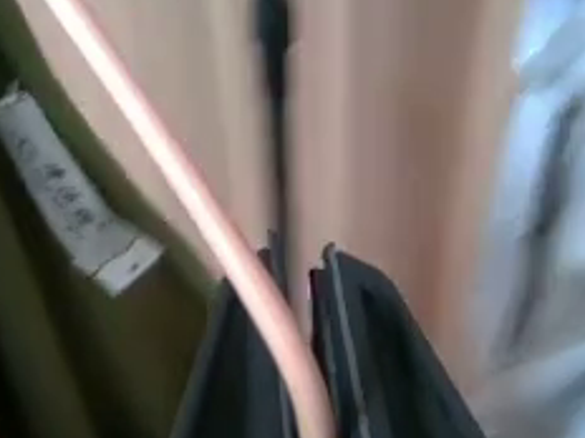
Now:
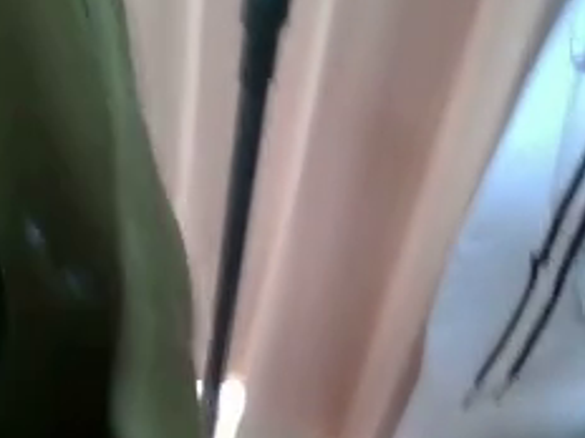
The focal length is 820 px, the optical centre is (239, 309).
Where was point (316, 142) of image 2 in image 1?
[348, 142]
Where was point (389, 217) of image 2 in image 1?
[432, 201]
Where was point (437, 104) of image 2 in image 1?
[459, 90]
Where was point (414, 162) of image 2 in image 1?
[447, 147]
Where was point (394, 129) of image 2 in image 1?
[421, 119]
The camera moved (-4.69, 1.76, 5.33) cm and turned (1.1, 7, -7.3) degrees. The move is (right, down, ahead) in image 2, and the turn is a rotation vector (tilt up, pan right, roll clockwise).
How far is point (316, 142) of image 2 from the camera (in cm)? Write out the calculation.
Match in image 1: (348, 142)
Lens distortion: small
Without the rotation = (348, 142) rotated by (-1.1, -7, 7.3) degrees = (266, 169)
Shift in x = 266 - 316 = -50 px
Pixels from centre = 266 - 239 = 27 px
Depth = (focal length * move right - pixels from centre * move ahead) / shift = (820 * (-4.69) - 27 * 5.33) / (-50) = (-3845.8 - 143.91) / (-50) = -3989.71 / (-50) = 79.8 cm
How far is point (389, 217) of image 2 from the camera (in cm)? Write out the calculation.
Match in image 1: (432, 201)
Lens distortion: small
Without the rotation = (432, 201) rotated by (-1.1, -7, 7.3) degrees = (339, 238)
Shift in x = 339 - 389 = -50 px
Pixels from centre = 339 - 239 = 100 px
Depth = (focal length * move right - pixels from centre * move ahead) / shift = (820 * (-4.69) - 100 * 5.33) / (-50) = (-3845.8 - 533) / (-50) = -4378.8 / (-50) = 87.6 cm
